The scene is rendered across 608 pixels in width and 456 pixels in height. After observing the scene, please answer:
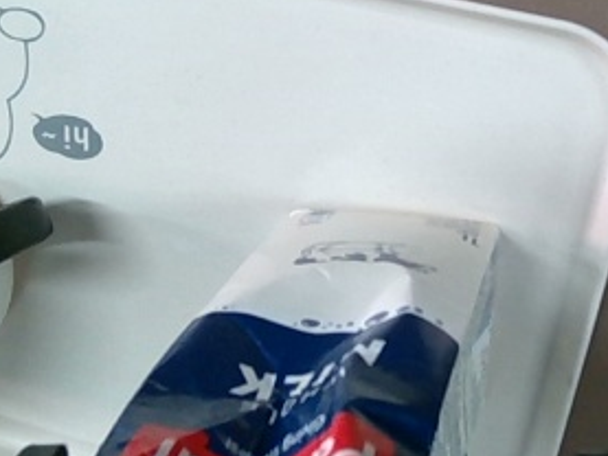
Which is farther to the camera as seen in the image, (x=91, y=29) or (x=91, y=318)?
(x=91, y=318)

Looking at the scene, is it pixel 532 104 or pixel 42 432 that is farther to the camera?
pixel 42 432

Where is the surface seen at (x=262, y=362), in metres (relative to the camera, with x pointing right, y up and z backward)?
(-0.008, -0.028, -0.181)

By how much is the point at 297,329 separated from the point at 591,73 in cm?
14.4

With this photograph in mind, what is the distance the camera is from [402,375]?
0.170 m

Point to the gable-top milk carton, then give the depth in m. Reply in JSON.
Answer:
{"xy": [312, 454], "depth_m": 0.148}

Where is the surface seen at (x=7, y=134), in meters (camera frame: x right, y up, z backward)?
(-0.112, 0.036, -0.332)

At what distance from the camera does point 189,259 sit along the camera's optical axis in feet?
1.070

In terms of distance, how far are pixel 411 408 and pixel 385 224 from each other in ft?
0.399

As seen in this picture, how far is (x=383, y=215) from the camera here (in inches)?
11.48

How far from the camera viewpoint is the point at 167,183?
320mm

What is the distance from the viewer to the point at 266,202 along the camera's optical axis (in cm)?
31.2

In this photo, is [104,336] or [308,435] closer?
[308,435]

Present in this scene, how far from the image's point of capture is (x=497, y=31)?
0.276 meters

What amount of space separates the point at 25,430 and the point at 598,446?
0.228m

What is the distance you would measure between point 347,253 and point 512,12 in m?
0.104

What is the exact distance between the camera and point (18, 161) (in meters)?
0.334

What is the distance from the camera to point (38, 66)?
12.65 inches
